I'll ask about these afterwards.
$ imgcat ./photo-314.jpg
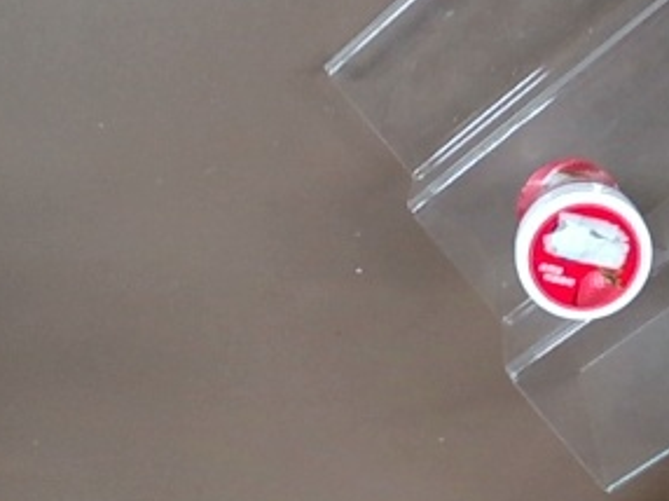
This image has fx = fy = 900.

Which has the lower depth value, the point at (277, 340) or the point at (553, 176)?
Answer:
The point at (553, 176) is closer to the camera.
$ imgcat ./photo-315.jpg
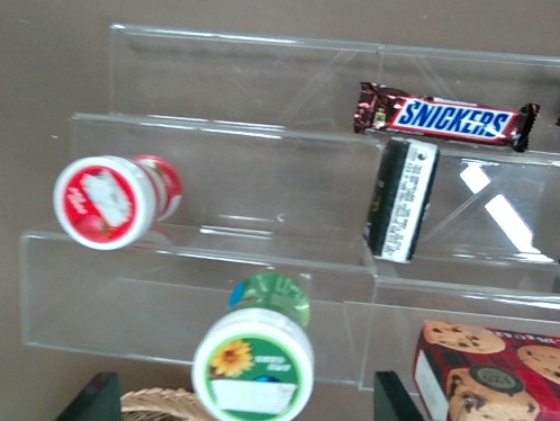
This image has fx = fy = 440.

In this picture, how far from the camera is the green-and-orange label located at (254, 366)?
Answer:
0.193 meters or so.
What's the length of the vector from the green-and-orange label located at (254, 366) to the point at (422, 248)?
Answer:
Just about 0.263 meters.
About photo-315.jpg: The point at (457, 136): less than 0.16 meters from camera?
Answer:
no
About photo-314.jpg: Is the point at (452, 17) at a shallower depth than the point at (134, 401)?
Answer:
yes
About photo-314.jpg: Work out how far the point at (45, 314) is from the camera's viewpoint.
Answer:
Around 0.600 meters.
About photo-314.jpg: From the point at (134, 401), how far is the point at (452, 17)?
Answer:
Somewhere around 0.319 meters.
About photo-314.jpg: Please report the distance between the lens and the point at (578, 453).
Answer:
The depth is 0.403 meters.
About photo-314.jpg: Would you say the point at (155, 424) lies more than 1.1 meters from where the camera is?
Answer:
no
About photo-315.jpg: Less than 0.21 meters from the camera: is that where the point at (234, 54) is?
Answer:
no
